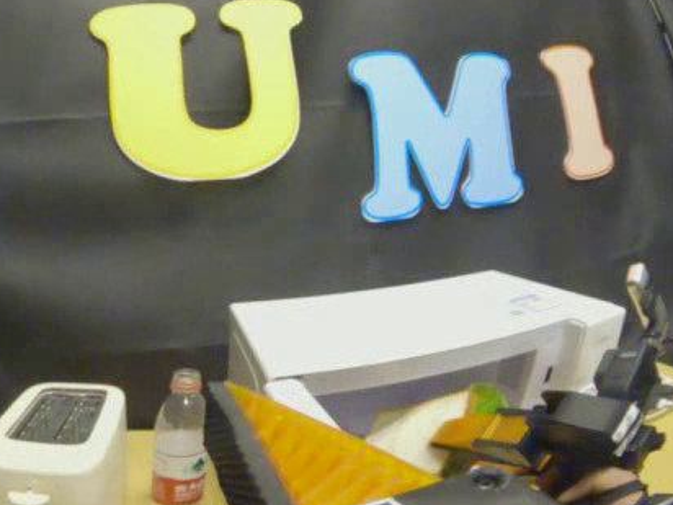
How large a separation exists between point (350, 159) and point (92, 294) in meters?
0.49

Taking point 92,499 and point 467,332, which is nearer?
point 92,499

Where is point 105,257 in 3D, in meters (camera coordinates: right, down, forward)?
(-0.339, 0.013, 0.720)

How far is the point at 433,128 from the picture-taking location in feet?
3.09

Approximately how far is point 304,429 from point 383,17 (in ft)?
3.04

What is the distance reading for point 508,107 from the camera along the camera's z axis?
101.4cm

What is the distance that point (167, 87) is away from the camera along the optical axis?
741 millimetres

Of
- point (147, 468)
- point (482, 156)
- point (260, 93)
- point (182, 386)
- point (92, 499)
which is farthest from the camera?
point (482, 156)

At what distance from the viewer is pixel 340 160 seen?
872 mm

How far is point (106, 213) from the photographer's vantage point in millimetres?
715

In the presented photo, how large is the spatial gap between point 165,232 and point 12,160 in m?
0.27

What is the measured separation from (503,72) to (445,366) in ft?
2.45

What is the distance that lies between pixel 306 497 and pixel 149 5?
33.71 inches

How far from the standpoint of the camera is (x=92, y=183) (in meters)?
0.70

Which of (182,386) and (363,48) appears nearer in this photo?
(182,386)

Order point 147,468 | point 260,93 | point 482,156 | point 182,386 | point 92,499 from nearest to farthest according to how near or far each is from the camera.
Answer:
point 92,499 → point 182,386 → point 147,468 → point 260,93 → point 482,156

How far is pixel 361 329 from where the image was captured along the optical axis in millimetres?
616

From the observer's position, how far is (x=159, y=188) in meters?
0.74

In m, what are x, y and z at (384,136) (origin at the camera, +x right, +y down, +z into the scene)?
(0.092, -0.218, 0.901)

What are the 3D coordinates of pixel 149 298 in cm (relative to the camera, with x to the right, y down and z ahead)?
(-27.8, 8.2, 75.5)

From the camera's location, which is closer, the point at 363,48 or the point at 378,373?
the point at 378,373

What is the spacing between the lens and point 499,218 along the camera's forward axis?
3.311 feet

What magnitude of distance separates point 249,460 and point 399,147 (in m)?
0.84
